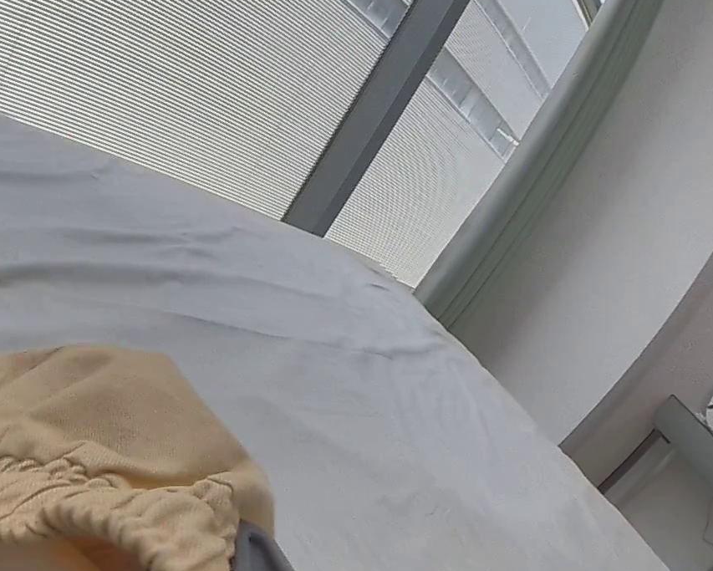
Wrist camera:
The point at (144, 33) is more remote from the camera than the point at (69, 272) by 53 cm.
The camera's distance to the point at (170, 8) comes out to 94 cm.
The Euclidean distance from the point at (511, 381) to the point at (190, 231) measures 178 cm.
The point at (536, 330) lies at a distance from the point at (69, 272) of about 206 cm.
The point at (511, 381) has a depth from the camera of 209 cm.
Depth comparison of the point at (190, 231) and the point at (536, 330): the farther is the point at (536, 330).
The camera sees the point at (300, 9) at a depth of 118 cm.
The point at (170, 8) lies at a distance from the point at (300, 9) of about 40 cm.
